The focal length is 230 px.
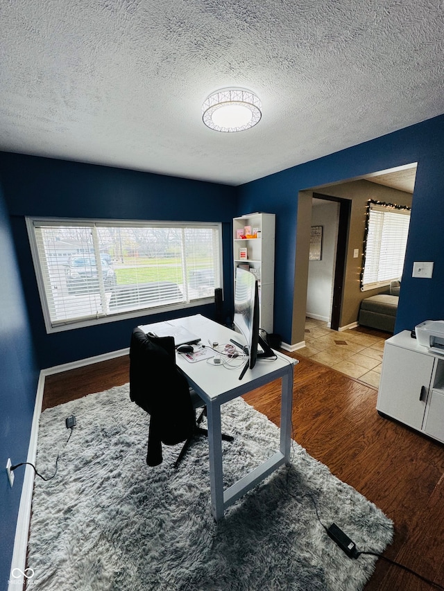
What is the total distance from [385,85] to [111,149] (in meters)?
2.33

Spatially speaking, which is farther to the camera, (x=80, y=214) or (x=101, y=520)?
(x=80, y=214)

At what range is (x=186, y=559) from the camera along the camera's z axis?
113 cm

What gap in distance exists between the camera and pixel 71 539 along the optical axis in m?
1.23

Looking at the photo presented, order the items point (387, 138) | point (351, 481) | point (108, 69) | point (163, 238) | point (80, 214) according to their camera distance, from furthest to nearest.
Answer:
1. point (163, 238)
2. point (80, 214)
3. point (387, 138)
4. point (351, 481)
5. point (108, 69)

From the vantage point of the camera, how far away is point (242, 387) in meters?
1.26

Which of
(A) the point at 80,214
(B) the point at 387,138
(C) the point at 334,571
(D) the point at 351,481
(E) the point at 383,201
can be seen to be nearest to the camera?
(C) the point at 334,571

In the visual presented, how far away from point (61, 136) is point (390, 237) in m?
5.25

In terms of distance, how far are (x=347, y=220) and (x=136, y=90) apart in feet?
11.3

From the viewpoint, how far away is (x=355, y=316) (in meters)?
4.29

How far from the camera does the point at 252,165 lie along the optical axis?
2.88 meters

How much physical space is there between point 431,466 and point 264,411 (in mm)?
1206

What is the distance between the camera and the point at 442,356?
1685 millimetres

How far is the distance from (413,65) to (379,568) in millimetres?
2602

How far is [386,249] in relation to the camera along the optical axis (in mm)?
4441

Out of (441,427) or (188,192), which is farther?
(188,192)

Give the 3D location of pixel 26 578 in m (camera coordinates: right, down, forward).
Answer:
(-0.92, 1.33, 1.08)

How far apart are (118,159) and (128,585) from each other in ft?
11.0

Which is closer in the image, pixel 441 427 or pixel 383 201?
pixel 441 427

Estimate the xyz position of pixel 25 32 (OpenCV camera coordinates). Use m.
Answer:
(-0.88, -1.18, 1.03)

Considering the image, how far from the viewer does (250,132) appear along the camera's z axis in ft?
6.62

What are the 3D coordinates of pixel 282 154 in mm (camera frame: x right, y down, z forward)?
(667, -1566, 2561)

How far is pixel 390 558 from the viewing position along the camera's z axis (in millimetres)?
1131
